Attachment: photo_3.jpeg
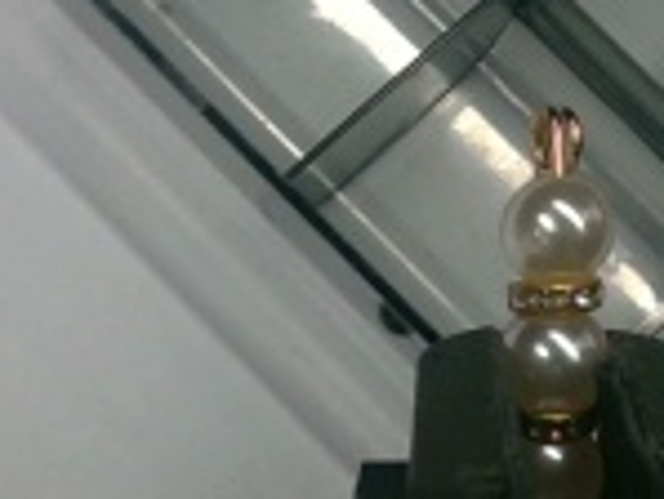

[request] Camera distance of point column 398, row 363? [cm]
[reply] 17.3 cm.
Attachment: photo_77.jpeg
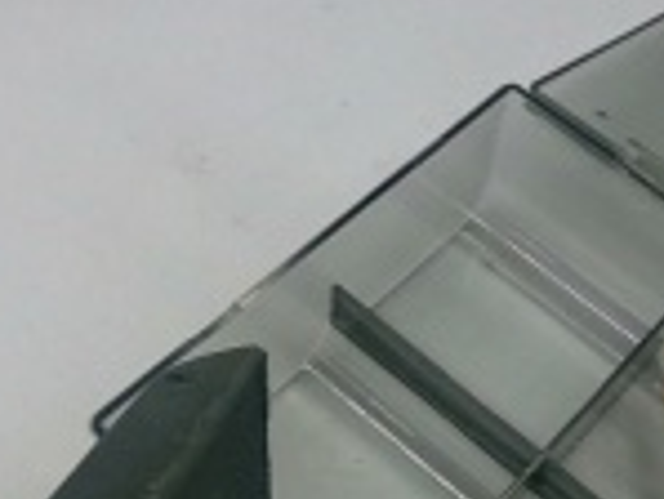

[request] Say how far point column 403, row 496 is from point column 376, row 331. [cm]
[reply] 3.8 cm.
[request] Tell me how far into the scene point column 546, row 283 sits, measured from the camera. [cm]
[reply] 24.6 cm.
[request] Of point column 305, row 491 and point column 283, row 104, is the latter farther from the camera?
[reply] Yes.
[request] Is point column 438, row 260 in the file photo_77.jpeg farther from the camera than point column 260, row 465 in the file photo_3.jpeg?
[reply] Yes.
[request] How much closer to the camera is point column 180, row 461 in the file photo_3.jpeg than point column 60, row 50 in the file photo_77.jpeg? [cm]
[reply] 12.5 cm.
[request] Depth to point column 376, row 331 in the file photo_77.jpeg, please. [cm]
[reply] 22.1 cm.
